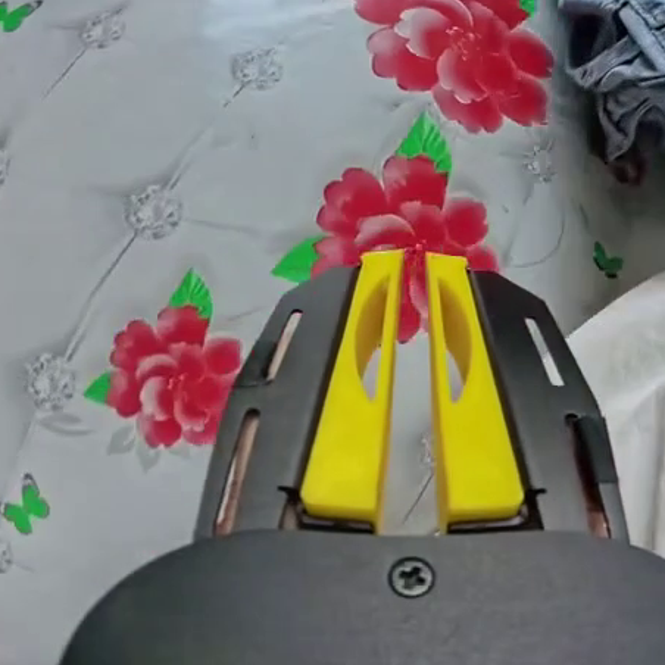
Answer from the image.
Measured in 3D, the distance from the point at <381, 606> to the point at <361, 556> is 0.8 cm.
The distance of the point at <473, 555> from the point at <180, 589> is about 4.2 cm.
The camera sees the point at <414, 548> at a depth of 5.5 cm.
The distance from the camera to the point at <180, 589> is 5.4 cm.
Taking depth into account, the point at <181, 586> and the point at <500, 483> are 5.3 cm apart.
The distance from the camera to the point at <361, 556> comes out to 5.5 cm.
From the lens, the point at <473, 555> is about 5.2 cm away.
